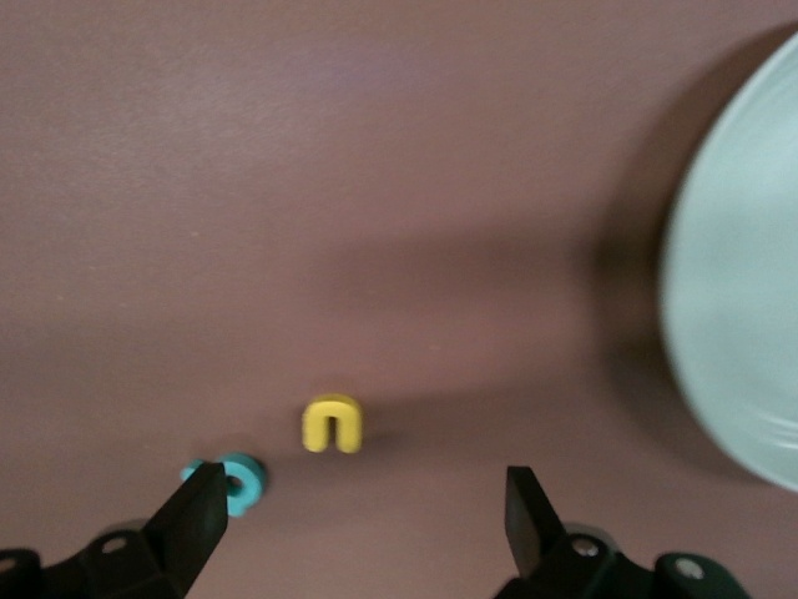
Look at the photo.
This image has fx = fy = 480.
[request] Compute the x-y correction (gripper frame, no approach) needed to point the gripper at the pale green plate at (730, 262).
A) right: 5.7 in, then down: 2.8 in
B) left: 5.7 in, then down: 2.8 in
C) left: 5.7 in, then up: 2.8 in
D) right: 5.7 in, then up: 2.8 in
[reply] D
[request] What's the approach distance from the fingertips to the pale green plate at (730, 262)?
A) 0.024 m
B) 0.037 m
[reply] B
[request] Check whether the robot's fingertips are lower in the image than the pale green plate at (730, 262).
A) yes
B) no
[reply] A
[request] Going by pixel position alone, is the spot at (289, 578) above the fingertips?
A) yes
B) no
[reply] B
